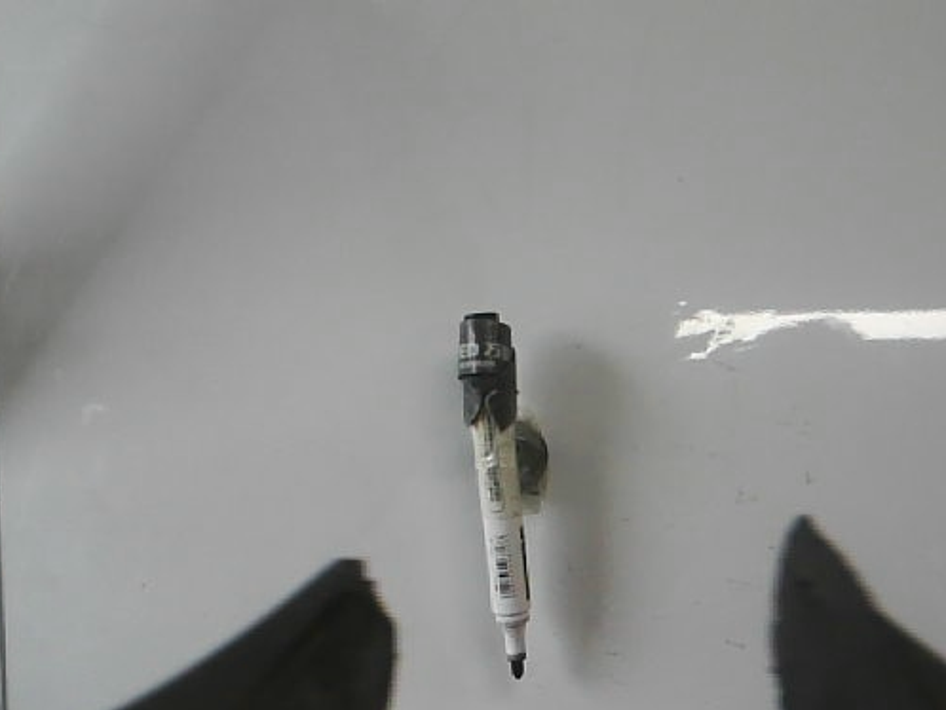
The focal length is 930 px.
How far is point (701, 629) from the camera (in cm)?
36.0
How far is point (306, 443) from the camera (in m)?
0.363
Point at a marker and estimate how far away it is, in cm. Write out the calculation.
Position in the image: (483, 355)
Edges: (483, 313), (502, 631)
Span in pixels = sqrt((502 - 483)^2 + (631 - 313)^2) = 319 px
True span ≈ 11.6 cm
Depth = focal length * true span / span in pixels = 930 * 11.6 / 319 = 33.8 cm
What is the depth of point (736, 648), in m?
0.359
